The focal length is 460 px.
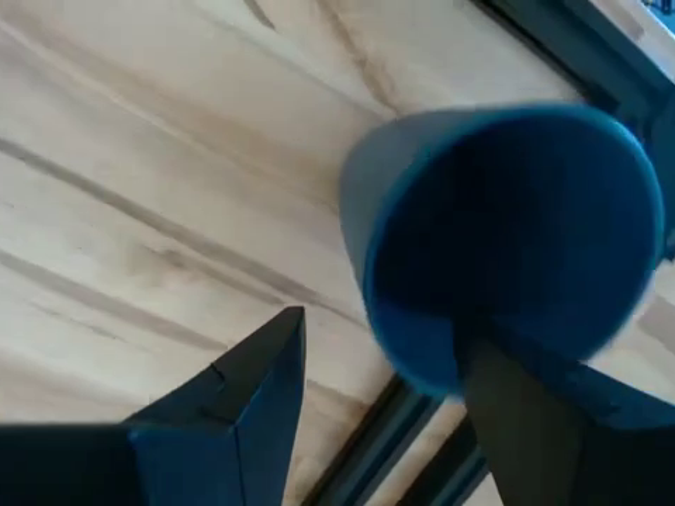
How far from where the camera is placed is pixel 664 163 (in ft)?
0.665

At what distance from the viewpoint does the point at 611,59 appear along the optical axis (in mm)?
191

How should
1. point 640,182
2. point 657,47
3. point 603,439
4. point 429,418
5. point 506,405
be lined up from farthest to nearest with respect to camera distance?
point 429,418 → point 657,47 → point 640,182 → point 506,405 → point 603,439

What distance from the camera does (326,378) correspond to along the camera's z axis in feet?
0.757

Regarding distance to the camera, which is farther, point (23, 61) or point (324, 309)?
point (324, 309)

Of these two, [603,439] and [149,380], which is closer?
[603,439]

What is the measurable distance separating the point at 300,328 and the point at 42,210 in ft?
0.471

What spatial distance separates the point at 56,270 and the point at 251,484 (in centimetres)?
16.7

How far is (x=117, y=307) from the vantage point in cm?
19.9

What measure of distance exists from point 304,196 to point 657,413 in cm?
15.6

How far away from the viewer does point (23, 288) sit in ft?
0.622

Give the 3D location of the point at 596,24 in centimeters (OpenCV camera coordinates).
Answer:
(10.5, -9.2, 18.2)

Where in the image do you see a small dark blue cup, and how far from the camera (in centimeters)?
[508,241], 16.7 centimeters

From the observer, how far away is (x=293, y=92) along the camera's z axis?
183 millimetres

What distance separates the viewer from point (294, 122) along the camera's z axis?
186 millimetres

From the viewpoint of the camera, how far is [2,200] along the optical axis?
177mm

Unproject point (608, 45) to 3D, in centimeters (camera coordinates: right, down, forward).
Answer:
(11.2, -8.6, 18.7)

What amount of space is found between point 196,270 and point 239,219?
30mm
